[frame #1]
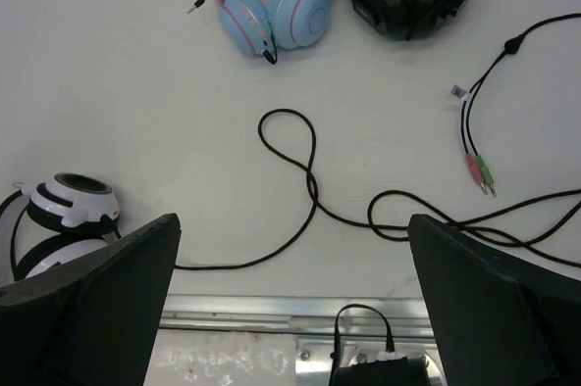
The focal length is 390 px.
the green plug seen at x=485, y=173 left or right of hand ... Right
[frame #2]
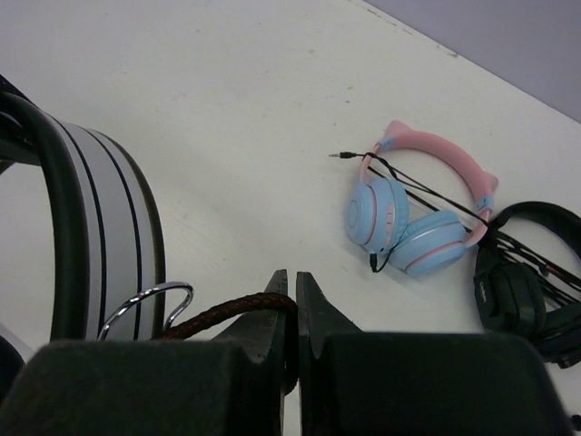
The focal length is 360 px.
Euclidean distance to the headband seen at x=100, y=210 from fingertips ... 7.5cm
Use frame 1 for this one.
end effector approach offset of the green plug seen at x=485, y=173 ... 18.4cm
